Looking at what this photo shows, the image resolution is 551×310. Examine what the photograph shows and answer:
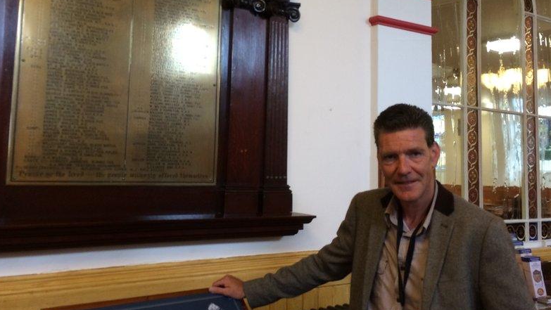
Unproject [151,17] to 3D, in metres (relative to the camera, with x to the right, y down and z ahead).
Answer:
(-0.57, -0.64, 2.11)

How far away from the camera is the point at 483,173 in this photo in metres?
3.53

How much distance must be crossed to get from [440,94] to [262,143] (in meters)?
1.72

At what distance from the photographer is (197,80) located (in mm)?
2205

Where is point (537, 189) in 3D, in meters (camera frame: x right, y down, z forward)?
(2.17, 0.29, 3.77)

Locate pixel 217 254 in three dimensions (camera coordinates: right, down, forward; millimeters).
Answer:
(-284, 485, 2223)

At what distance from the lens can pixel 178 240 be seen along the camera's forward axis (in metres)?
2.09

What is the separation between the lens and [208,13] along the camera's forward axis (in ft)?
7.39

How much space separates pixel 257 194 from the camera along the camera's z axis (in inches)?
90.1

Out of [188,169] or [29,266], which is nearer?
[29,266]

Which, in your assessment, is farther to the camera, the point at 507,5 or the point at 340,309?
the point at 507,5

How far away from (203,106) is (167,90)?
7.2 inches

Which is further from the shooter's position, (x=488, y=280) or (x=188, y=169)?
(x=188, y=169)

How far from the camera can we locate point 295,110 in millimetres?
2455

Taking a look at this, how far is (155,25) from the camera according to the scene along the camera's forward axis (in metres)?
2.11

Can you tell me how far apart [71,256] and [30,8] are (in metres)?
1.03

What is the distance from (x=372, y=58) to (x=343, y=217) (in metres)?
0.97

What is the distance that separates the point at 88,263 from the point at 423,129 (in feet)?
4.76

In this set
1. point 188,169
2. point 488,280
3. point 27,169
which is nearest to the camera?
point 488,280

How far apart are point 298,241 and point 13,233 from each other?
135 cm

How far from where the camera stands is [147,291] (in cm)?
199

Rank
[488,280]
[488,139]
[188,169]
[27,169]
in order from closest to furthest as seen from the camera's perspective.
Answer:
[488,280] < [27,169] < [188,169] < [488,139]

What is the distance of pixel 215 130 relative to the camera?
2234 millimetres
